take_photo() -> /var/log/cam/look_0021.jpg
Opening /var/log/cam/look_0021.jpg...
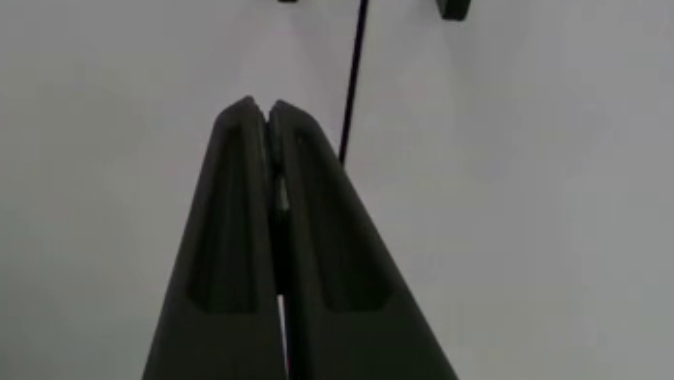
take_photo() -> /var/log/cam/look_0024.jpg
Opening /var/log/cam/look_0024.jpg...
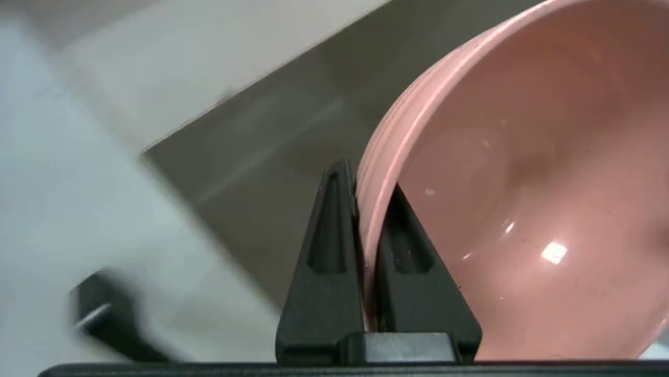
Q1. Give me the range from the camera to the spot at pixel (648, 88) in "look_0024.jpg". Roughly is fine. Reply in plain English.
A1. The distance from the camera to the spot at pixel (648, 88) in "look_0024.jpg" is 13 cm.

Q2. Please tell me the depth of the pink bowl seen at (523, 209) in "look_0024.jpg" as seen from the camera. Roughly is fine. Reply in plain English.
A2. The range from the camera to the pink bowl seen at (523, 209) in "look_0024.jpg" is 17 cm.

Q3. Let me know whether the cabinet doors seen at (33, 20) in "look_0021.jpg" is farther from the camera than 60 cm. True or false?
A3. false

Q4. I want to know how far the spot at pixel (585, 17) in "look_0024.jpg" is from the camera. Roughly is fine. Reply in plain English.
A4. The spot at pixel (585, 17) in "look_0024.jpg" sits 11 cm from the camera.

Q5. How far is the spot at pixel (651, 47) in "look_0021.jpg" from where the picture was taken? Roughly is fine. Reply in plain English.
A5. The spot at pixel (651, 47) in "look_0021.jpg" appears at a camera distance of 34 cm.

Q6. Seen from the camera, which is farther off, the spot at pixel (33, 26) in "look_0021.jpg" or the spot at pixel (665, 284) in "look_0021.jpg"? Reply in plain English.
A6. Of the spot at pixel (33, 26) in "look_0021.jpg" and the spot at pixel (665, 284) in "look_0021.jpg", the one farther from the camera is the spot at pixel (665, 284) in "look_0021.jpg".

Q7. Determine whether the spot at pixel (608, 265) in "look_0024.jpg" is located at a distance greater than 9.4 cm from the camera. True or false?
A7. true

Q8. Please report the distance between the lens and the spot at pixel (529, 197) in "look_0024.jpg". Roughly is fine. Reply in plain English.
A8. The camera depth at the spot at pixel (529, 197) in "look_0024.jpg" is 16 cm.

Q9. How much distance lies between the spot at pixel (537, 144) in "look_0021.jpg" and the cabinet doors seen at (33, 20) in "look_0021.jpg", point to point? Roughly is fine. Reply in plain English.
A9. The distance of the spot at pixel (537, 144) in "look_0021.jpg" from the cabinet doors seen at (33, 20) in "look_0021.jpg" is about 30 cm.

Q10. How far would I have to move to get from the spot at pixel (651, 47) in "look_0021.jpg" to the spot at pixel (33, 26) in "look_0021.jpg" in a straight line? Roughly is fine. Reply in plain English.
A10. Measured in 3D, the distance from the spot at pixel (651, 47) in "look_0021.jpg" to the spot at pixel (33, 26) in "look_0021.jpg" is 33 cm.

